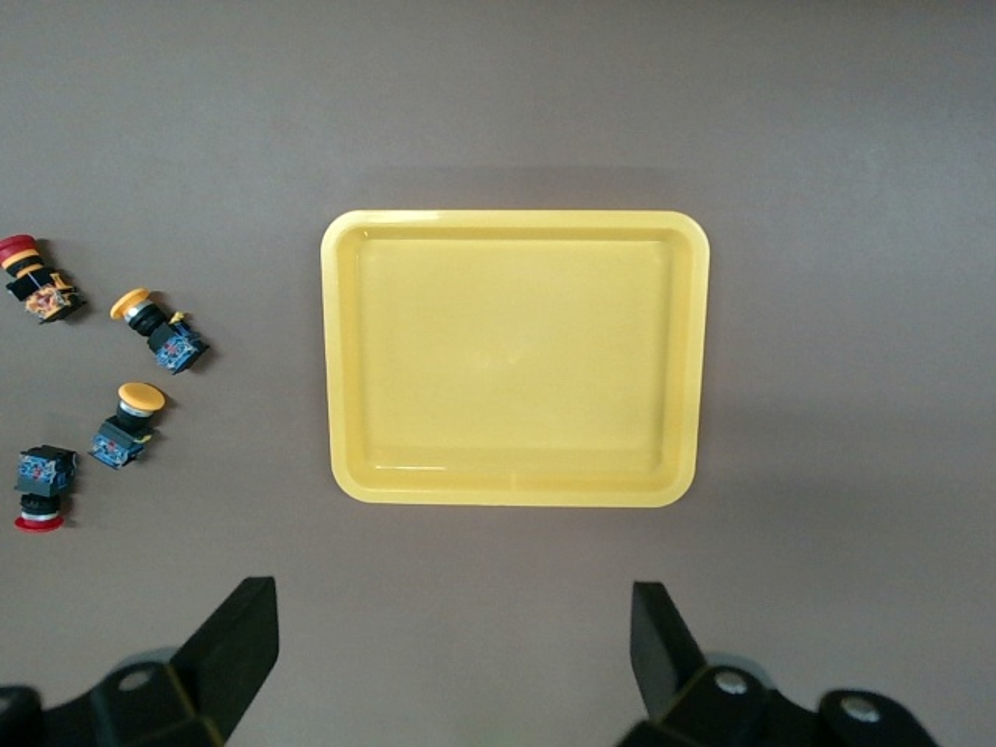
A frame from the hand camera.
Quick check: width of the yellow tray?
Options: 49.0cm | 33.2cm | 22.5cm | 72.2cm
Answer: 33.2cm
